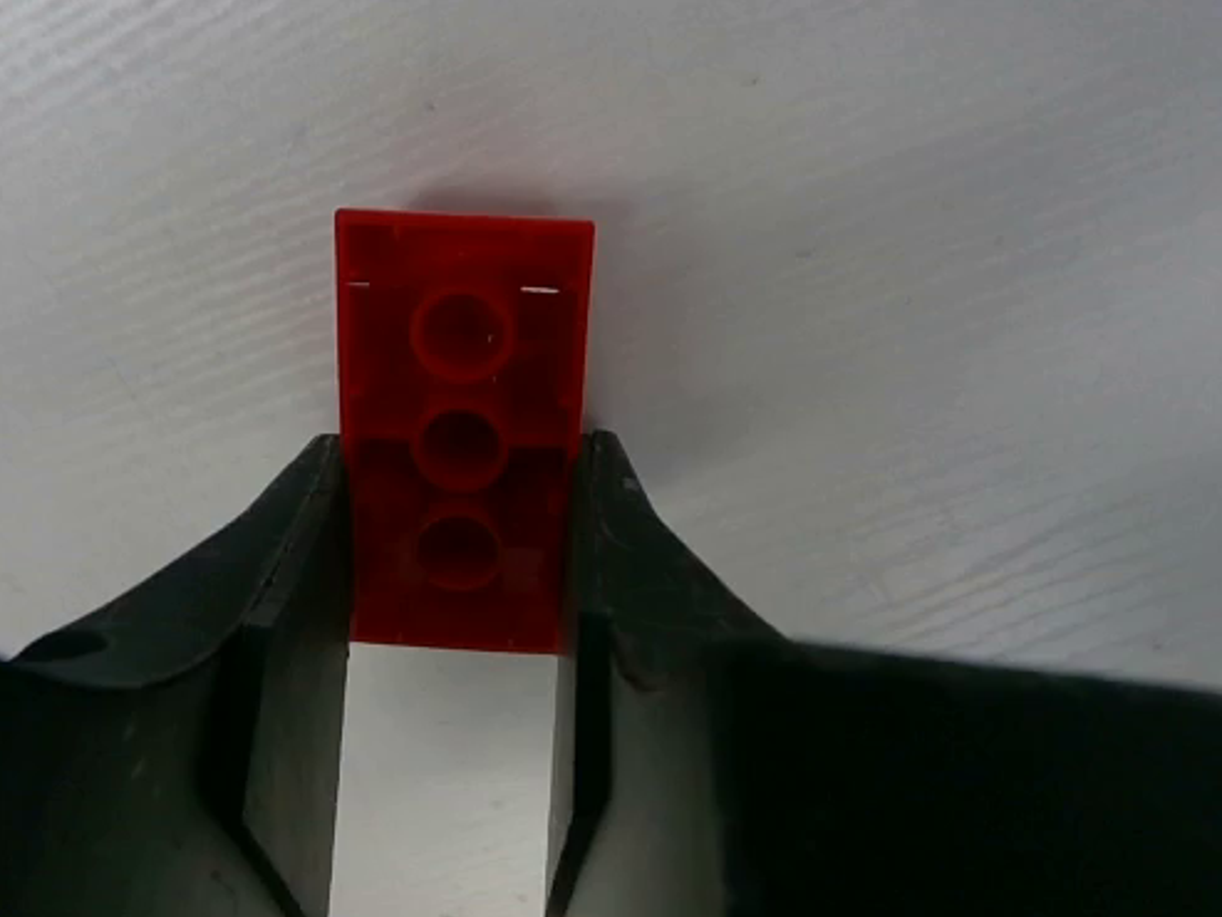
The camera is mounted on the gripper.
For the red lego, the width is 3 cm.
